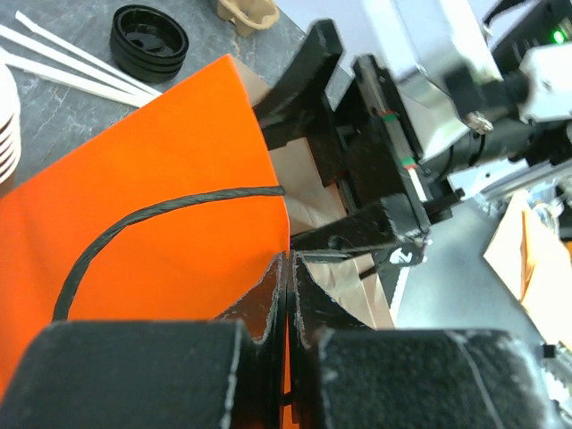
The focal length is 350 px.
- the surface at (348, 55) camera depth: 72 centimetres
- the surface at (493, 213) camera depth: 83 centimetres
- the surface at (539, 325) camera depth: 73 centimetres
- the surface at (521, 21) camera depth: 16 centimetres
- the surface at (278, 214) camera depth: 15 centimetres
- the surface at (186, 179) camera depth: 17 centimetres
